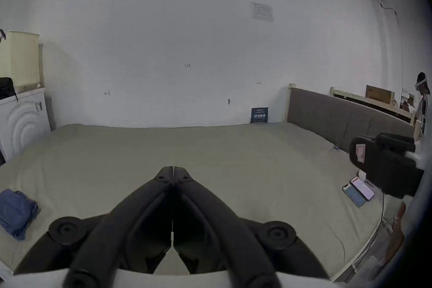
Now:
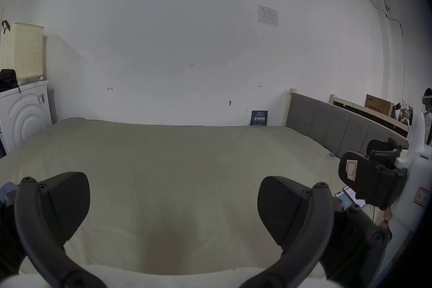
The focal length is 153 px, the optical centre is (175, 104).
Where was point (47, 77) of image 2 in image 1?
[44, 84]
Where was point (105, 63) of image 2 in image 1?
[100, 68]
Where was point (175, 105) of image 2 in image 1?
[174, 107]
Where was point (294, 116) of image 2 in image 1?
[295, 111]
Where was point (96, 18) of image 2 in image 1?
[90, 23]
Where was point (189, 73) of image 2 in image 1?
[185, 74]
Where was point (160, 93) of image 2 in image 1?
[158, 96]
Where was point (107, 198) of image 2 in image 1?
[105, 202]
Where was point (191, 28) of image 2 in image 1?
[186, 28]
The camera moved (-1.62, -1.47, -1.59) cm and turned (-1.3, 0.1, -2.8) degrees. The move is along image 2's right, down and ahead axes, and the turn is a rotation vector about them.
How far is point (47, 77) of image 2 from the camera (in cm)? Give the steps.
Same point in image 1: (44, 84)
Lens distortion: too large to triangulate
Depth by eye ≈ 110.9 cm
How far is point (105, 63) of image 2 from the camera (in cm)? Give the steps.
Same point in image 1: (100, 68)
Lens distortion: too large to triangulate
Depth by eye ≈ 110.4 cm
